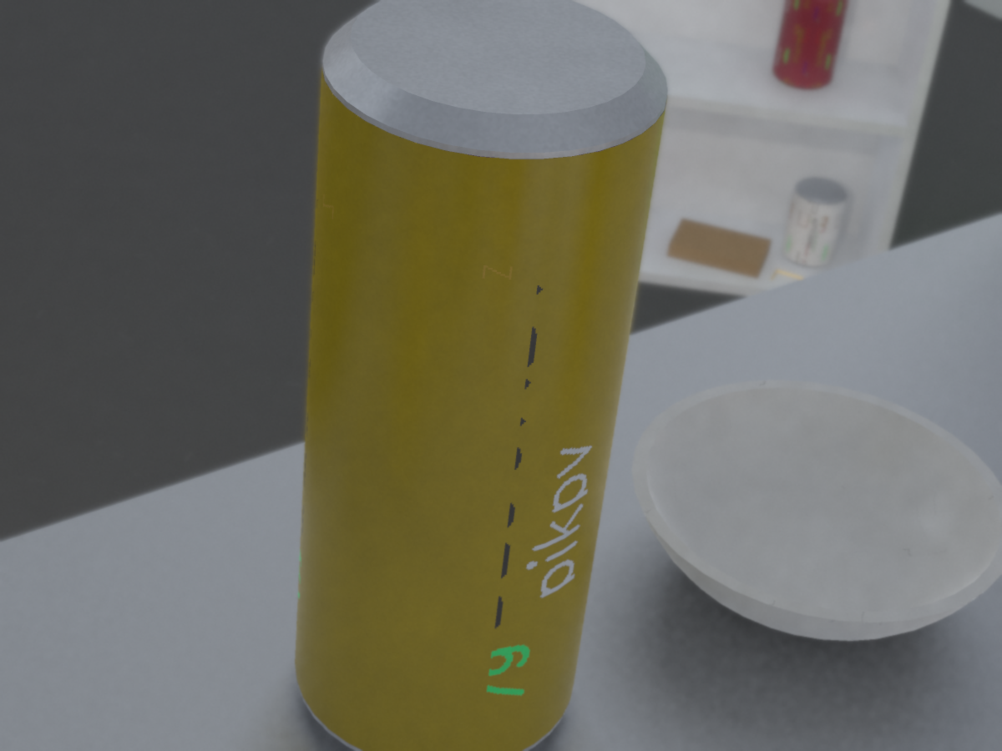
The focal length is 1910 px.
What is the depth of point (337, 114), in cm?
28.1
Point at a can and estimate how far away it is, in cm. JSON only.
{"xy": [466, 360], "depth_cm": 29.0}
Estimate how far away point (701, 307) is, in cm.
262.2
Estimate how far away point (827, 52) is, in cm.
251.8
